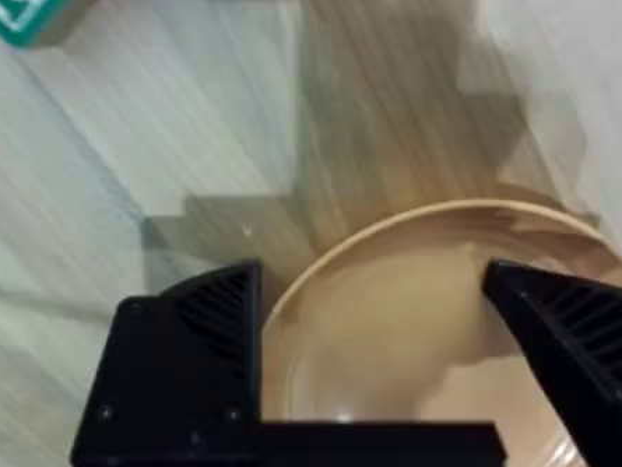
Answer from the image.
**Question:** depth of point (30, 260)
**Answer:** 19.9 cm.

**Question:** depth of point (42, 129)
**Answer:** 18.1 cm.

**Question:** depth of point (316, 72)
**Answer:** 18.2 cm.

